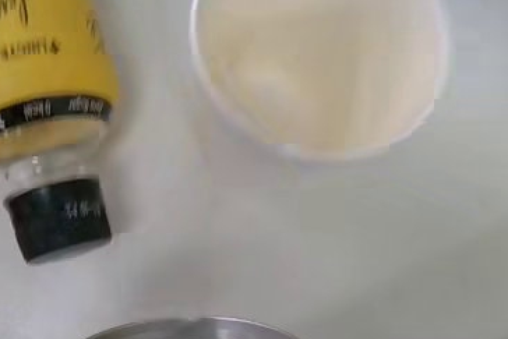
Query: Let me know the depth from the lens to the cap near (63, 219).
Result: Somewhere near 17.5 cm.
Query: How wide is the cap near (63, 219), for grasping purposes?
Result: I'd say 3.0 cm.
